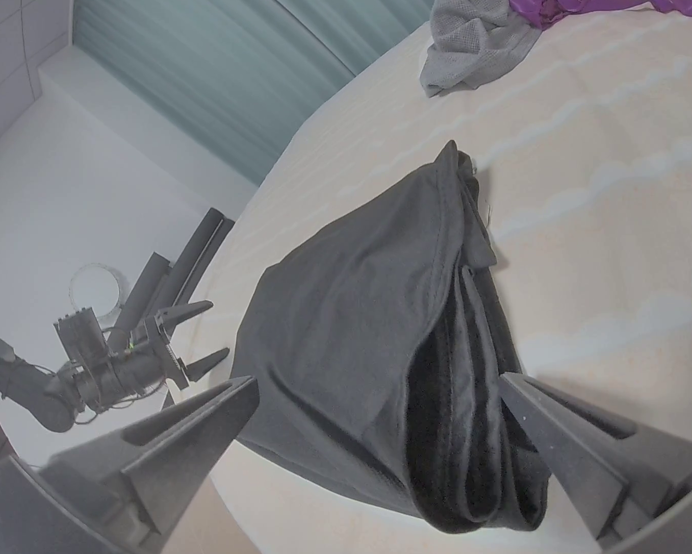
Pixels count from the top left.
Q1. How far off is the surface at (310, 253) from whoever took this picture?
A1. Maybe 292 mm.

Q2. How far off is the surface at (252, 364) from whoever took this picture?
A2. Maybe 265 mm.

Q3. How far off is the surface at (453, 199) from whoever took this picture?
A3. Maybe 153 mm.

